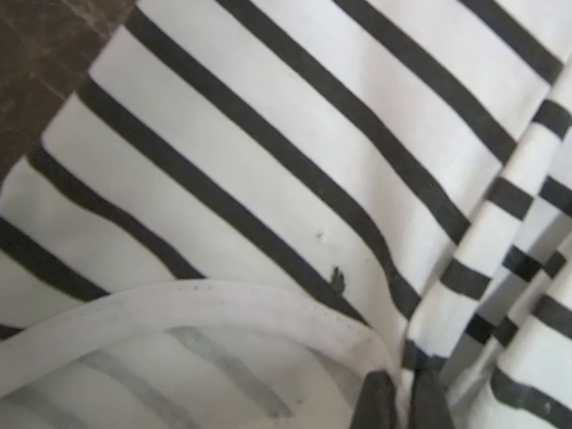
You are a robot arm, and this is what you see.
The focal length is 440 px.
> Now find how far the spot at <226, 69> is from the spot at <441, 401>. I need it in inches. Return JSON.
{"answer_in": 3.1}
> What's the as-the-crow-flies distance from the spot at <334, 277> to the spot at <517, 377>? I need it in inches. Return JSON.
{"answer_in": 1.8}
> camera to the spot at <137, 76> distance pls
I need it in inches. Return JSON.
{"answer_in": 4.4}
> Can you measure the spot at <218, 6> to the spot at <137, 76>? I need it in inches. Return JSON.
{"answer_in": 0.9}
> How far from the camera would you say the spot at <441, 401> is? I need it in inches. Return JSON.
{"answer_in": 3.3}
> Are the camera and the spot at <334, 277> separated by more than 10 in? Return JSON.
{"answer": false}
> At what distance from the camera does the spot at <217, 5> appear? I need it in inches. Return JSON.
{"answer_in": 4.1}
> Find the depth of the spot at <226, 69>. I need it in inches. Return JSON.
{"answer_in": 4.2}
